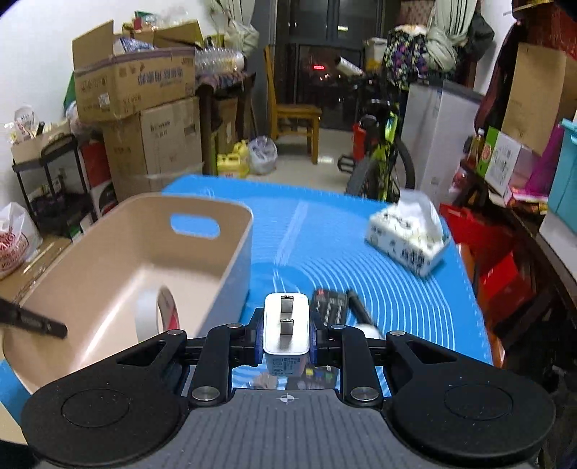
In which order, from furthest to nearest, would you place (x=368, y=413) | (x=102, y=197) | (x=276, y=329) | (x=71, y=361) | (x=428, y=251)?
(x=102, y=197), (x=428, y=251), (x=71, y=361), (x=276, y=329), (x=368, y=413)

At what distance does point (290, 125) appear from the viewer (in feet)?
7.107

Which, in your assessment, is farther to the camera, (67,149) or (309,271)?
(67,149)

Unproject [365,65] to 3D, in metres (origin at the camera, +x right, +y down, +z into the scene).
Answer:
(0.738, -1.795, 2.030)

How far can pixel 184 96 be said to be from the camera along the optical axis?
3.117ft

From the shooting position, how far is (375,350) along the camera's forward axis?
8.8 cm

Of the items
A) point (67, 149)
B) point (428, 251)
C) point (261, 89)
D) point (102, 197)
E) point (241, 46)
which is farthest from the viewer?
point (261, 89)

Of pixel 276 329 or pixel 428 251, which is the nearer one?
pixel 276 329

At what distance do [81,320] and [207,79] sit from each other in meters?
1.147

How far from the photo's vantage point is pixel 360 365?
0.071 m

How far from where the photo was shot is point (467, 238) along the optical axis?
0.887 m

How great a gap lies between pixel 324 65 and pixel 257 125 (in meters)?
1.327

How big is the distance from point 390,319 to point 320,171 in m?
1.729

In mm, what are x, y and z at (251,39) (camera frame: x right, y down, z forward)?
(-244, -1416, 1350)

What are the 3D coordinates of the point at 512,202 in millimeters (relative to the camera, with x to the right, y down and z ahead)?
(730, -167, 639)

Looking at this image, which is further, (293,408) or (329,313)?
(329,313)

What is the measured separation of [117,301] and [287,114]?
6.008 ft

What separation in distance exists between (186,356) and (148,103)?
101.1cm

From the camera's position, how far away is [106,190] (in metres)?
0.972

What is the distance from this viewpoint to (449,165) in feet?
3.914

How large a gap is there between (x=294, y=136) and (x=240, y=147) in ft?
3.668

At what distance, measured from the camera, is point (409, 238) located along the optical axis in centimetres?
40.3

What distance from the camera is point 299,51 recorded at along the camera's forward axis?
2386 mm
